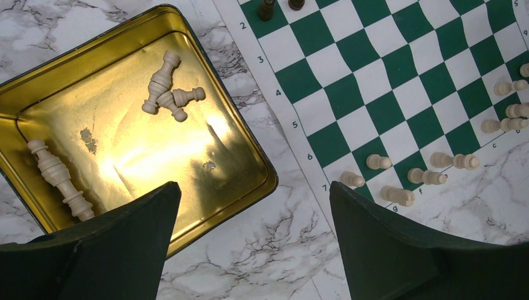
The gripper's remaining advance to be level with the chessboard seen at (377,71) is 0.171 metres.
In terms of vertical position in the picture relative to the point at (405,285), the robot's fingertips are further up.
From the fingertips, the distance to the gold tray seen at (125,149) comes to 0.160 metres.
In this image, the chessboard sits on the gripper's right.
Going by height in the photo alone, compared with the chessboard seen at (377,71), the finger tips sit lower.
